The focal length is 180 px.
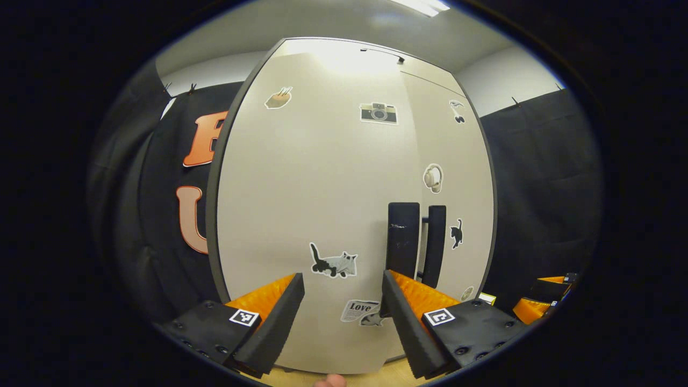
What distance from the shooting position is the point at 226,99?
61.0cm

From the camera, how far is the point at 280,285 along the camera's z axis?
11.9cm

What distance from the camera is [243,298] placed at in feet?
0.274

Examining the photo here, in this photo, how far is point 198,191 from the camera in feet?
1.675

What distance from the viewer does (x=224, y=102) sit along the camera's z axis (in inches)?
23.80

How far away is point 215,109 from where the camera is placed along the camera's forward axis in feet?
1.908

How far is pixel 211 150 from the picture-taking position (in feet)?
1.811

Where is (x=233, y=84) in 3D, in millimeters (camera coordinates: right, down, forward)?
(-648, -753, 637)

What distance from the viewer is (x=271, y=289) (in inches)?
4.23

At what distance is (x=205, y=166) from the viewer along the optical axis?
0.532 metres
